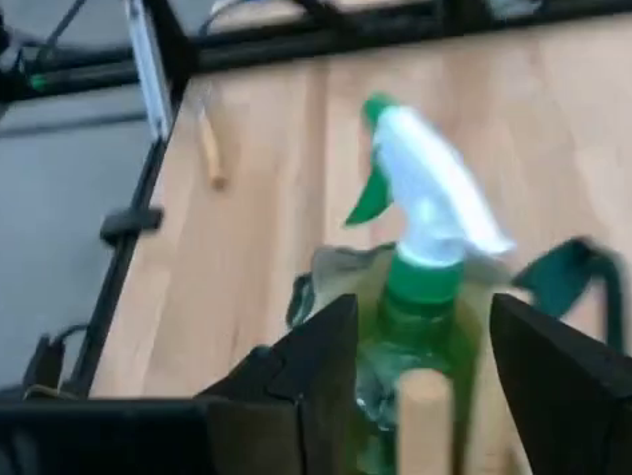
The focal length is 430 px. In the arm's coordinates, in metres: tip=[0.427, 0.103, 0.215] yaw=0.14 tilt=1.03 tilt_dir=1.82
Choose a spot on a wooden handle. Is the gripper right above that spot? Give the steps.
Wooden handle: at (417, 408)
Going straight down, the gripper lands at: (440, 393)
Offset right in the picture: about -0.009 m
Offset up in the picture: about -0.006 m
Picture right, in the arm's axes = (cos(yaw), sin(yaw)) = (cos(0.14), sin(0.14)) = (0.990, 0.140)
Picture up, in the arm's axes = (-sin(yaw), cos(yaw)) = (-0.140, 0.990)
Move = offset right * picture right + offset up * picture up = -0.009 * (0.990, 0.140) + (-0.006) * (-0.140, 0.990) = (-0.008, -0.007) m
New position = tip + move = (0.427, 0.103) + (-0.008, -0.007) = (0.419, 0.096) m
Length of the move = sqrt((-0.008)^2 + (-0.007)^2) = 0.011 m
Lined up (within 0.02 m)? 0.011 < 0.02, so yes
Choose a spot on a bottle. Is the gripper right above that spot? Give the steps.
Bottle: at (426, 222)
Going straight down, the gripper lands at: (440, 393)
Offset right in the picture: about 0.002 m
Offset up in the picture: about 0.056 m
Picture right, in the arm's axes = (cos(yaw), sin(yaw)) = (cos(0.14), sin(0.14)) = (0.990, 0.140)
Picture up, in the arm's axes = (-sin(yaw), cos(yaw)) = (-0.140, 0.990)
Move = offset right * picture right + offset up * picture up = 0.002 * (0.990, 0.140) + 0.056 * (-0.140, 0.990) = (-0.006, 0.056) m
New position = tip + move = (0.427, 0.103) + (-0.006, 0.056) = (0.421, 0.159) m
Length of the move = sqrt((-0.006)^2 + 0.056^2) = 0.056 m
Lined up (within 0.02 m)? 0.056 >= 0.02, so no
